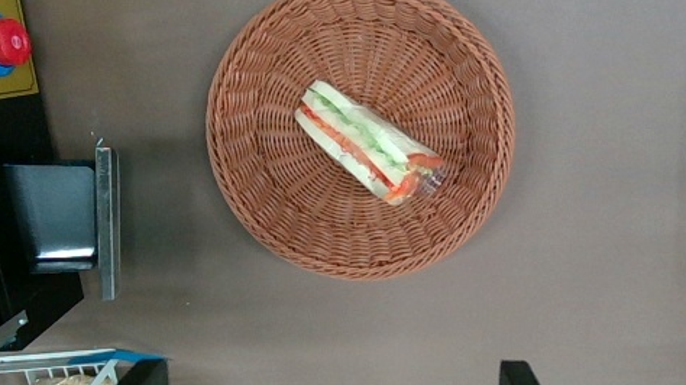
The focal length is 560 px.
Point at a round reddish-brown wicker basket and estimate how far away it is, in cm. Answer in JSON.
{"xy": [381, 38], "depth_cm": 54.4}
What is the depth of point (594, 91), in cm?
56.8
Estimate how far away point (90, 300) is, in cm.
65.9
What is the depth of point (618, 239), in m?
0.616
